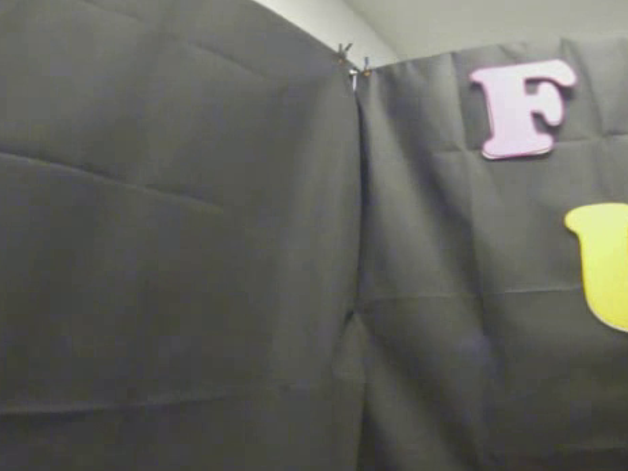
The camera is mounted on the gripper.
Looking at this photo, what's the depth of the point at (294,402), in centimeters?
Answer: 83.9
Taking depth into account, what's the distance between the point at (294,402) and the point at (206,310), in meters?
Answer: 0.303
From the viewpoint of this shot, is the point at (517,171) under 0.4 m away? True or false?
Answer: False.
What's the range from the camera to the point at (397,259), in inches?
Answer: 43.2
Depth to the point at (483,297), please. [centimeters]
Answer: 96.4
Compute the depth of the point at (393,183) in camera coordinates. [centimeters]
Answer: 119.2
